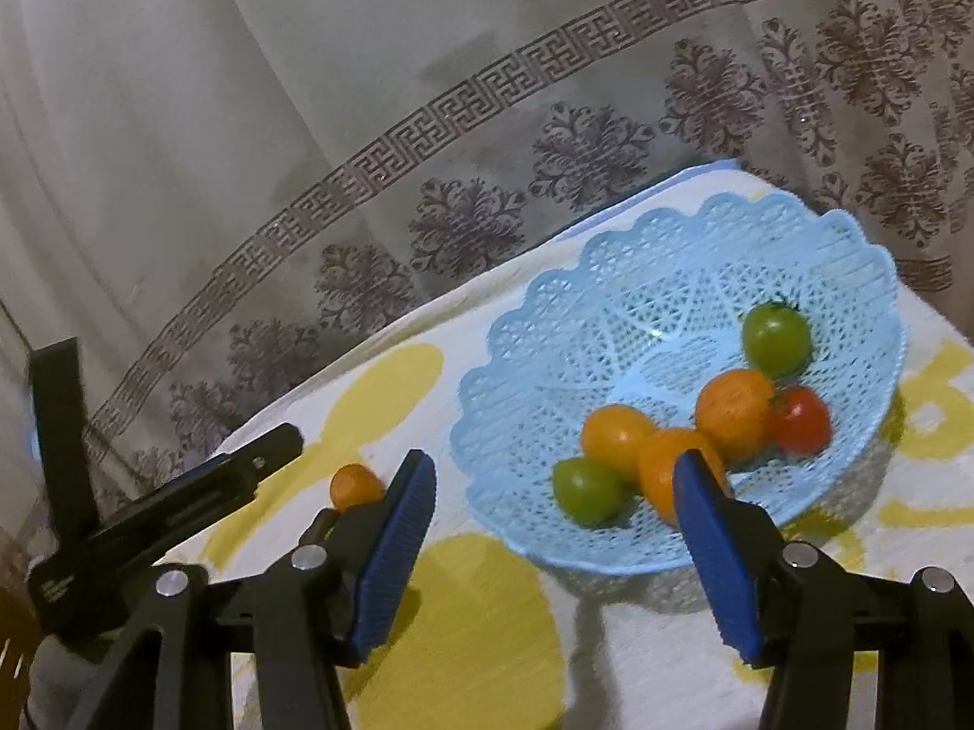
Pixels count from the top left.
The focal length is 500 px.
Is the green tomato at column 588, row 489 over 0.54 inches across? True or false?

true

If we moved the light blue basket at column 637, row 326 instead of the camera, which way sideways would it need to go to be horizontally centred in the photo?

left

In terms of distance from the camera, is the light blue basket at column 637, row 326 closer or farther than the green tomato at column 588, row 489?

farther

